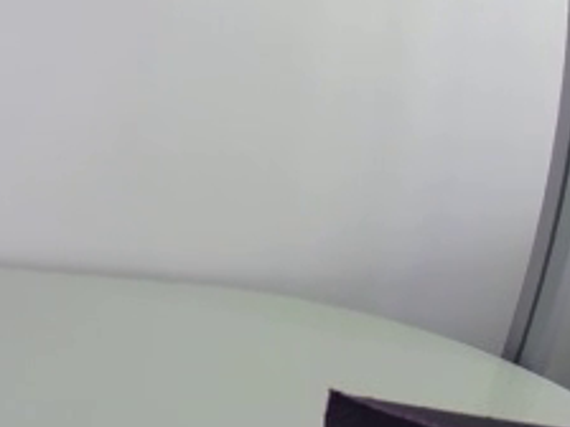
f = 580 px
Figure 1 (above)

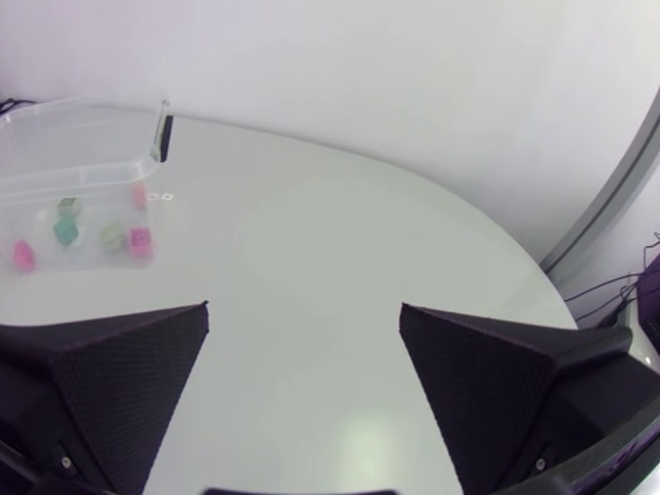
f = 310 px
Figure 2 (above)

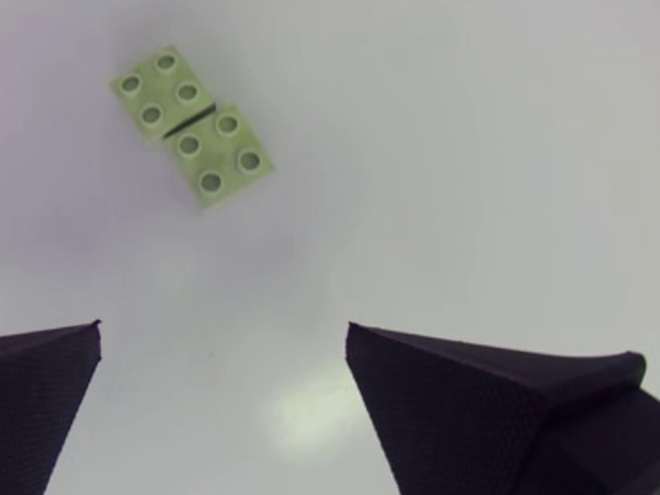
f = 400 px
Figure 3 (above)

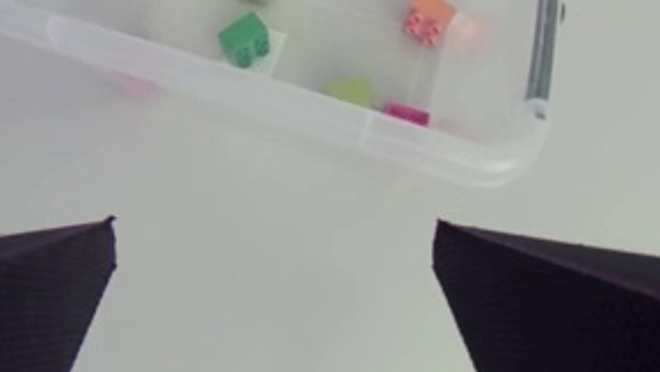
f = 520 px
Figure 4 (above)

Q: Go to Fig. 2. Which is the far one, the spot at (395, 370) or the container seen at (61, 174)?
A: The spot at (395, 370)
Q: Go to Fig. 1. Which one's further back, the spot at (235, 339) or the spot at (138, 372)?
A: The spot at (235, 339)
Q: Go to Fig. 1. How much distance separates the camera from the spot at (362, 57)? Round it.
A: 0.80 m
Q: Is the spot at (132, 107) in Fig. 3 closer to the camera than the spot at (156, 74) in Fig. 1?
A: Yes
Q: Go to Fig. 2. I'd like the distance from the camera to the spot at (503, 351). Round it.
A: 0.06 m
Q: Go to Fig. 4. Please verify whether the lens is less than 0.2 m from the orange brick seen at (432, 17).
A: No
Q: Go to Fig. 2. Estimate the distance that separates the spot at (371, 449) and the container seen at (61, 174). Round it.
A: 0.42 m
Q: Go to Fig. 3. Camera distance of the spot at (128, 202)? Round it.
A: 0.15 m
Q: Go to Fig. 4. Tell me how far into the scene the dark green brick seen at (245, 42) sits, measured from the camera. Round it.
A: 0.35 m
